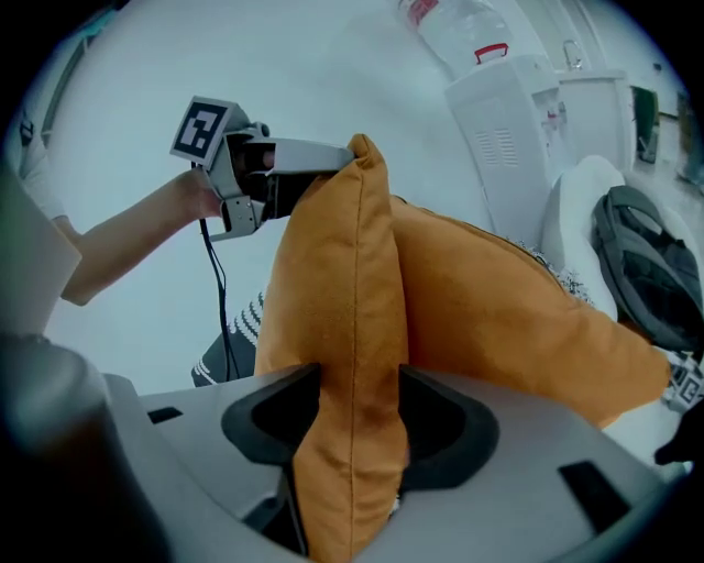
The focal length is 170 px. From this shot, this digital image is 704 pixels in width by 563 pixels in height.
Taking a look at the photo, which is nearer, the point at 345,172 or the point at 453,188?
the point at 345,172

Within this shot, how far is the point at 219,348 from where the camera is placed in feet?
2.307

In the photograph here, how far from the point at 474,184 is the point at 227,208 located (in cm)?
80.0

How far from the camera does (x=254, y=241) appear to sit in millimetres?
532

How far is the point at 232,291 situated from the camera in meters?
0.617

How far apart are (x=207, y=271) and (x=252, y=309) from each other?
25.2 centimetres

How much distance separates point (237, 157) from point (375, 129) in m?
0.500

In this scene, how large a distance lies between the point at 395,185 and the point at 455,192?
10.24 inches

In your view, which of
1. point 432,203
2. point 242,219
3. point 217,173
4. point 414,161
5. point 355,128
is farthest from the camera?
point 432,203

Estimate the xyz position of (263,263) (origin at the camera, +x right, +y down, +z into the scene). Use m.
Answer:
(-0.346, -0.075, 0.580)

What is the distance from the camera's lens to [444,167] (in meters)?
0.493

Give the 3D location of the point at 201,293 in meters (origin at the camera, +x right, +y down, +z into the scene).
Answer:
(-0.688, 0.045, 0.591)

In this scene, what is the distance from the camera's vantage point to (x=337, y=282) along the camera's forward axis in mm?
112

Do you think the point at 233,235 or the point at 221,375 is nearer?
the point at 233,235

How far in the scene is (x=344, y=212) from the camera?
0.122 m

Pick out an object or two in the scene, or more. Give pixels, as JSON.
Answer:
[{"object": "cushion", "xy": [329, 329]}]

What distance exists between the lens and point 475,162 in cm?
45.7

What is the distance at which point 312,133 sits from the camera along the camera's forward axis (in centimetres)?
39.2
